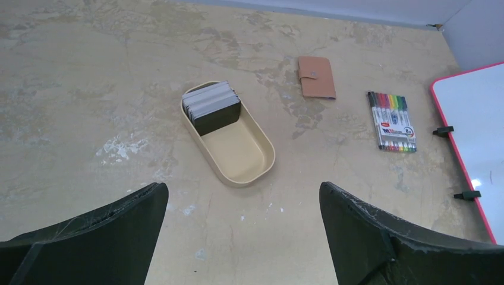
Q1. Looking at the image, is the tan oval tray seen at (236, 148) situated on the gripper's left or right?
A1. Left

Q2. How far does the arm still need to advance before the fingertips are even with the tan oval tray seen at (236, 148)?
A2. 8.8 in

